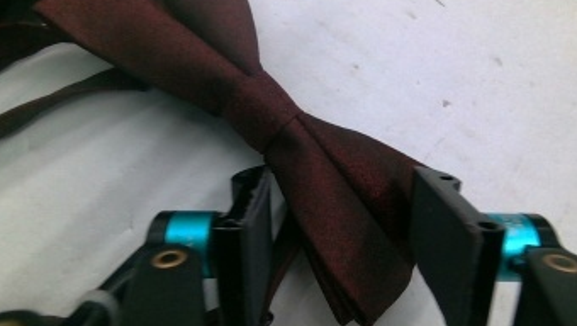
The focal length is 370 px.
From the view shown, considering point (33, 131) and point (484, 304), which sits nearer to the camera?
point (484, 304)

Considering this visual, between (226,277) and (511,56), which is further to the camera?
(511,56)

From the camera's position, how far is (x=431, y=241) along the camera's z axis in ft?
0.254

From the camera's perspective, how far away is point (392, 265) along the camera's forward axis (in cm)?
8.3

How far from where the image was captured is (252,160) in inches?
4.51

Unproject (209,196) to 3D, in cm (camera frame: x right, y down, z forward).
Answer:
(-2.3, 1.0, 11.0)

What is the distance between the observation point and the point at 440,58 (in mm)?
137

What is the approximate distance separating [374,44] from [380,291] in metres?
0.090

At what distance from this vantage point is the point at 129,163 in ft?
0.358

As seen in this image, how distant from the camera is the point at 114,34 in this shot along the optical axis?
9.6 centimetres

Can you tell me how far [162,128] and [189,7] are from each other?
3.7cm

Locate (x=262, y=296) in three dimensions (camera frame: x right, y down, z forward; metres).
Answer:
(-0.006, 0.028, 0.077)

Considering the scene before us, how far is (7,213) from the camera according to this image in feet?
0.330

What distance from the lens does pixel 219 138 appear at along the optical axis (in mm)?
115

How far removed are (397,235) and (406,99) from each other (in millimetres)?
60

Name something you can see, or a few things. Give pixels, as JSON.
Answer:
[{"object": "dark red bow tie", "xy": [319, 185]}]

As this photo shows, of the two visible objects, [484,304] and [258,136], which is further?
[258,136]

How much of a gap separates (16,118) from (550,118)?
179mm
